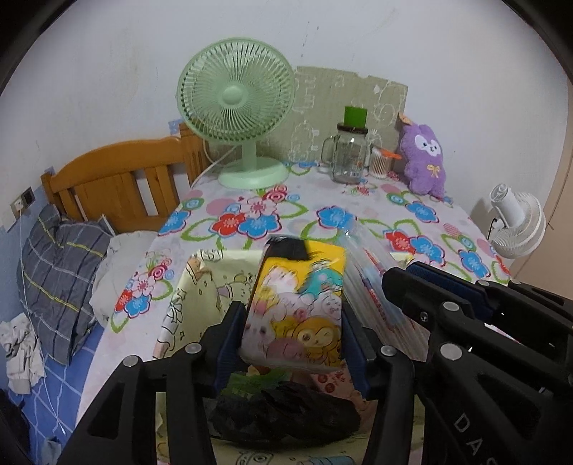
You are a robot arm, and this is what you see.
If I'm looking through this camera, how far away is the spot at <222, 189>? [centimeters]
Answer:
Roughly 46.7 cm.
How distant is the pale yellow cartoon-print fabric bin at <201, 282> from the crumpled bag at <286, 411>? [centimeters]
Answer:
Roughly 12.1 cm.
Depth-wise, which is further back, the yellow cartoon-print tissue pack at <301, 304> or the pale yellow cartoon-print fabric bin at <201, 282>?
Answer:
The pale yellow cartoon-print fabric bin.
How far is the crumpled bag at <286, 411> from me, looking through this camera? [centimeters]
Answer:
Roughly 9.5 cm.
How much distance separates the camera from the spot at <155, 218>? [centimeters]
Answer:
Roughly 69.9 cm.
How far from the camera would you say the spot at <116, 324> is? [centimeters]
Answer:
Roughly 20.9 cm.
